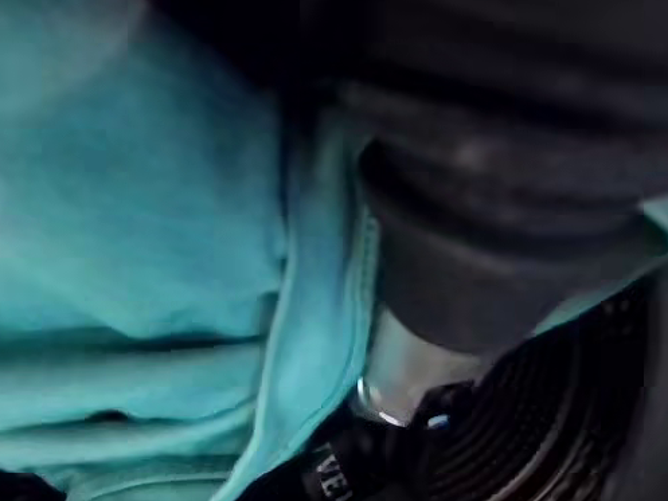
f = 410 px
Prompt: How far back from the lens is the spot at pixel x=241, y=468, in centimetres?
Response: roughly 9.1 cm

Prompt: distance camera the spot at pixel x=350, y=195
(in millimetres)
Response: roughly 79 mm

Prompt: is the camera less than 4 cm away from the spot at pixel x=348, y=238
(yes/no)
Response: no

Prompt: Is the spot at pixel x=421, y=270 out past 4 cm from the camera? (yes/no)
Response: yes

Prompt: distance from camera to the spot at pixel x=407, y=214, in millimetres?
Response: roughly 63 mm

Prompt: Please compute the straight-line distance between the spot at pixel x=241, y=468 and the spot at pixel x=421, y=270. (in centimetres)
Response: roughly 6.4 cm

